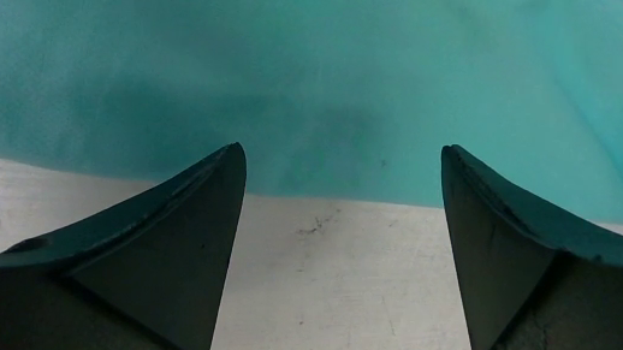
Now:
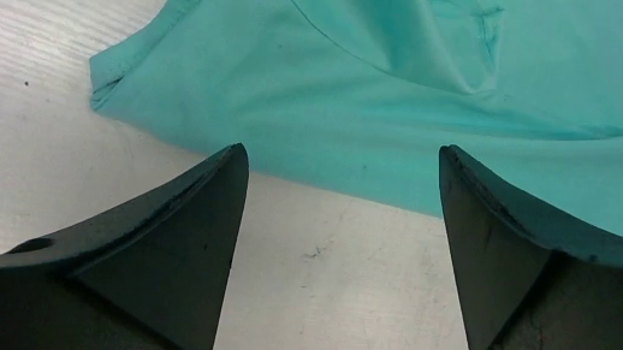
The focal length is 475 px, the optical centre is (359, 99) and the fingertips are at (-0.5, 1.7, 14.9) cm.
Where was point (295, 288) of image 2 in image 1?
[290, 272]
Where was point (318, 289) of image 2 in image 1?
[319, 271]
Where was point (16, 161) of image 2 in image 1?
out of view
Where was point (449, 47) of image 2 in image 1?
out of view
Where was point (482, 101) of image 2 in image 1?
out of view
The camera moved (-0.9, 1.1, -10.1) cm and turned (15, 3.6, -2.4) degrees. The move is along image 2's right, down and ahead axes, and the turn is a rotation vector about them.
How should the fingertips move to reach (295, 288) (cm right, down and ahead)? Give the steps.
In image 1: (290, 272)
Lens distortion: small
Without the rotation = (290, 272) rotated by (-15, -3.6, 2.4) degrees = (235, 431)
Disparity in y = 431 - 288 = 143 px
Pixels from centre = 431 - 99 = 332 px
Depth = (focal length * move down - pixels from centre * move ahead) / disparity = (475 * 1.1 - 332 * (-10.1)) / 143 = (522.5 - (-3353.2)) / 143 = 3875.7 / 143 = 27.1 cm
Right of the camera = (x - centre x) * depth / focal length = (295 - 359) * 27.1 / 475 = -3.7 cm
Down from the camera = (y - centre y) * depth / focal length = (288 - 99) * 27.1 / 475 = 10.8 cm
Offset = (right, down, depth) - fingertips = (-3.7, 10.8, 27.1) - (-0.5, 1.7, 14.9) = (-3.2, 9.1, 12.2) cm
Between the fingers? no
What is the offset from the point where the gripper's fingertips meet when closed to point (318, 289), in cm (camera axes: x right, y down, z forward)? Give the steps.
In image 1: (319, 271)
Lens distortion: small
Without the rotation = (319, 271) rotated by (-15, -3.6, 2.4) degrees = (269, 430)
Disparity in y = 430 - 289 = 141 px
Pixels from centre = 430 - 99 = 331 px
Depth = (focal length * move down - pixels from centre * move ahead) / disparity = (475 * 1.1 - 331 * (-10.1)) / 141 = (522.5 - (-3343.1)) / 141 = 3865.6 / 141 = 27.4 cm
Right of the camera = (x - centre x) * depth / focal length = (318 - 359) * 27.4 / 475 = -2.4 cm
Down from the camera = (y - centre y) * depth / focal length = (289 - 99) * 27.4 / 475 = 11.0 cm
Offset = (right, down, depth) - fingertips = (-2.4, 11.0, 27.4) - (-0.5, 1.7, 14.9) = (-1.9, 9.3, 12.5) cm
Between the fingers? no
